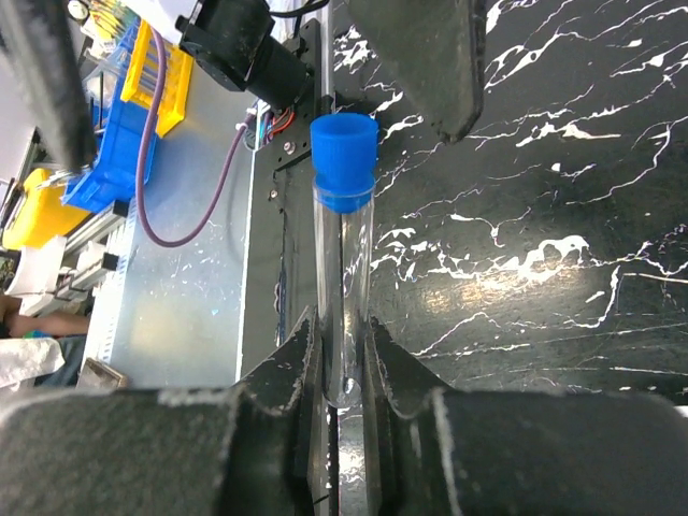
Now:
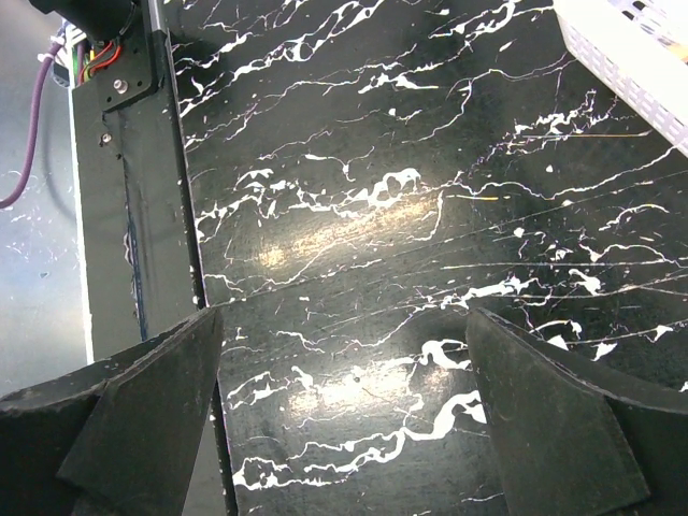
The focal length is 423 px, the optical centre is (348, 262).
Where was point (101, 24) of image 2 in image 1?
[280, 95]
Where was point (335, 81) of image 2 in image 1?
[490, 134]
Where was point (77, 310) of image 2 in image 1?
[234, 347]
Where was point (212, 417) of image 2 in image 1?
[328, 485]
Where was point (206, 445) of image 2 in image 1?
[319, 514]
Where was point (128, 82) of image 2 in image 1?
[296, 143]
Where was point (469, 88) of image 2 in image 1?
[666, 135]
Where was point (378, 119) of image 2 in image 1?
[538, 176]
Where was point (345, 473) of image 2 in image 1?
out of view
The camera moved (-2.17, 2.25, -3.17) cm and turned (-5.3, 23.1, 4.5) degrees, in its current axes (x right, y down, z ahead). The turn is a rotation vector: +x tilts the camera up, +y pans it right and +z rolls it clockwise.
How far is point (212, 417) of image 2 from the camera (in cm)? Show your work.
In image 1: (328, 485)
Lens distortion: small
Without the rotation = (328, 485) rotated by (5.3, -23.1, -4.5) degrees = (167, 463)
Shift in y = 463 - 417 = 46 px
Pixels from centre = 463 - 262 = 201 px
Depth = (focal length * move down - pixels from centre * move ahead) / shift = (423 * 2.25 - 201 * (-3.17)) / 46 = (951.75 - (-637.17)) / 46 = 1588.92 / 46 = 34.5 cm
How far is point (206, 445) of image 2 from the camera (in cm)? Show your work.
In image 1: (319, 514)
Lens distortion: small
Without the rotation = (319, 514) rotated by (5.3, -23.1, -4.5) degrees = (160, 495)
Shift in y = 495 - 445 = 50 px
Pixels from centre = 495 - 262 = 233 px
Depth = (focal length * move down - pixels from centre * move ahead) / shift = (423 * 2.25 - 233 * (-3.17)) / 50 = (951.75 - (-738.61)) / 50 = 1690.36 / 50 = 33.8 cm
